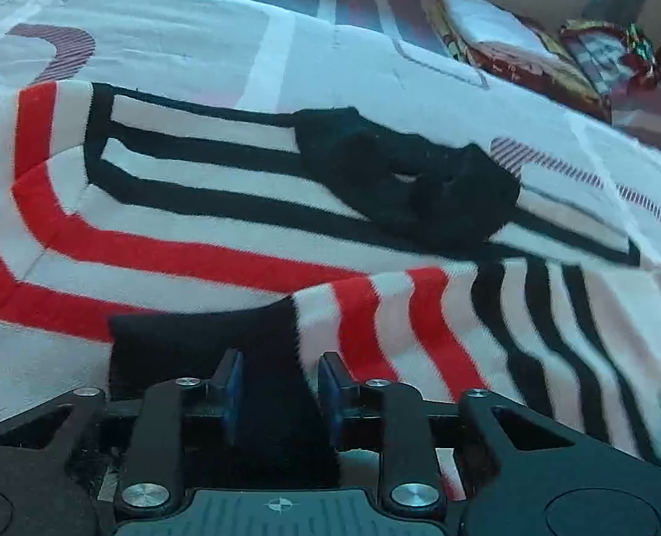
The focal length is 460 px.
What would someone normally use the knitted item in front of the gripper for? Wearing to keep warm
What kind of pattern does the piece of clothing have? It has red and black stripes on a whitish background.
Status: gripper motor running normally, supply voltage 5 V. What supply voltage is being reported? The reported supply voltage is 5 V.
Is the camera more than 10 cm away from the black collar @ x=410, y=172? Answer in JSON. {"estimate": true}
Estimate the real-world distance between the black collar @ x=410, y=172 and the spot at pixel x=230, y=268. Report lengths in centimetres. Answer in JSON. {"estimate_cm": 14.1}
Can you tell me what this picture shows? A striped knitted sweater lies on a patterned bed sheet in front of a dark two-fingered gripper, with some colorful items in the background.
